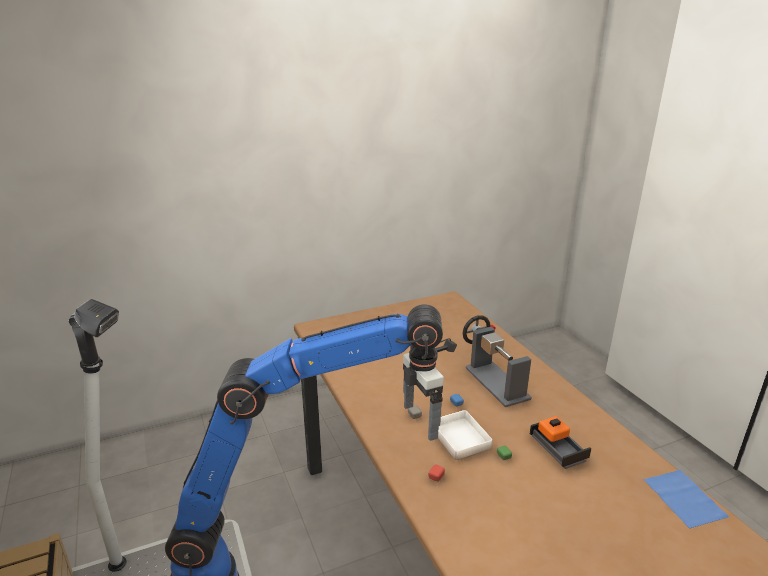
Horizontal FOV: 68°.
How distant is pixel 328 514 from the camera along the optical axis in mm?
2534

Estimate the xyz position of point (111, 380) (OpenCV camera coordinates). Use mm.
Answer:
(-1366, 464, 2876)

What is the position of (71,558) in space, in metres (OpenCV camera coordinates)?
(-1.268, 1.098, 2.329)

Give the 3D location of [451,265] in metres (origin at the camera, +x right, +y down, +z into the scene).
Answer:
(0.406, -0.135, 3.455)

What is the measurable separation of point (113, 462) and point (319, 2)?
2386mm

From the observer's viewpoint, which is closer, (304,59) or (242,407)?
(242,407)

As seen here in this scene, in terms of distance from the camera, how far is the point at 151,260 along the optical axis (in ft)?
8.913

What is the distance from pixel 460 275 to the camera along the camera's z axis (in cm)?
351.4

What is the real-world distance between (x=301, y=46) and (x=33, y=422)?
2212 mm

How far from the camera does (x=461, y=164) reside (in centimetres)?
319.7

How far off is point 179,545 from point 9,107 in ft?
5.913

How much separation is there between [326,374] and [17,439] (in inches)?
69.89

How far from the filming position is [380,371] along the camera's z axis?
6.973ft

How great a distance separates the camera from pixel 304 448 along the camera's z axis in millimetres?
2913

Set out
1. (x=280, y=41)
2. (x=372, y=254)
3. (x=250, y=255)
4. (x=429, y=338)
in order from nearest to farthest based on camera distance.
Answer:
(x=429, y=338)
(x=280, y=41)
(x=250, y=255)
(x=372, y=254)

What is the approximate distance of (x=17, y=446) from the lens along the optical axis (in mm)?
2817

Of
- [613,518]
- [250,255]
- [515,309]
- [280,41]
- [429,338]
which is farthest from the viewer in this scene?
[515,309]

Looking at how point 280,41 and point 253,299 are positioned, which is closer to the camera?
point 280,41

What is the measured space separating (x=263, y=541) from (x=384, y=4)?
8.046ft

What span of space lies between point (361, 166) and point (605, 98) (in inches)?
59.27

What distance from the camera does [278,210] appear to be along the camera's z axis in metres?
2.872

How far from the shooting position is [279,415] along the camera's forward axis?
3.148m

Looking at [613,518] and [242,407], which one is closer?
[242,407]
